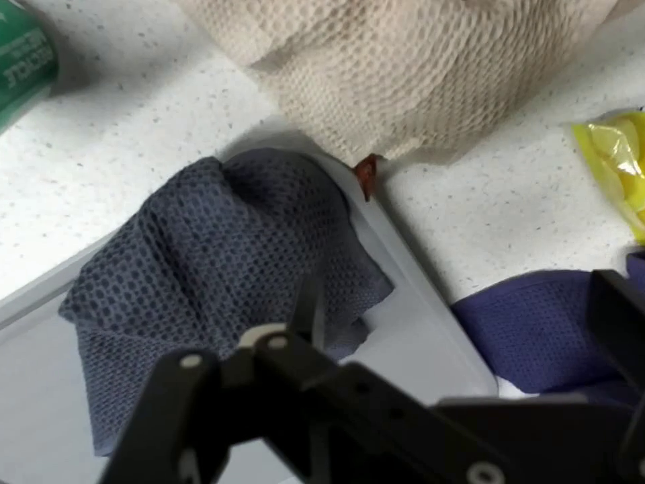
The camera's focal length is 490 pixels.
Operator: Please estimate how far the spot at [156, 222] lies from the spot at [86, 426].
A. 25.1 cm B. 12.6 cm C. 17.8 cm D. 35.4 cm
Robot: A. 25.1 cm
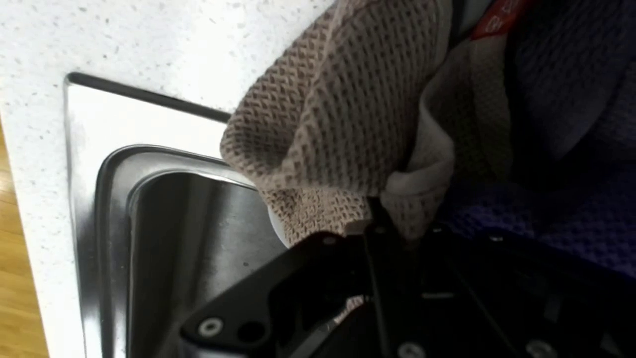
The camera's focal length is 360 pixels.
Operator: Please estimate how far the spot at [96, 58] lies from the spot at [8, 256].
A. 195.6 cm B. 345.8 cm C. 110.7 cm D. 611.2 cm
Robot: A. 195.6 cm
